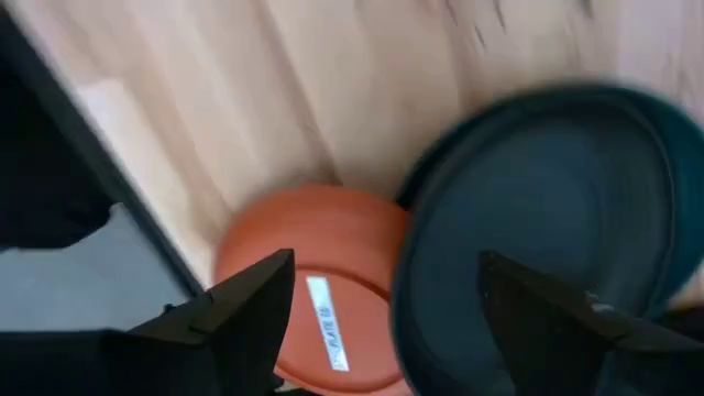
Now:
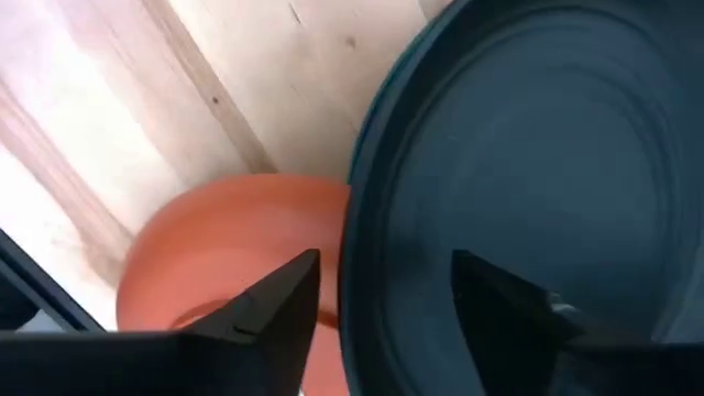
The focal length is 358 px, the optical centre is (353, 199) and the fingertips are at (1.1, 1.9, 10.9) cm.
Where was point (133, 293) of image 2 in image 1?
[231, 257]
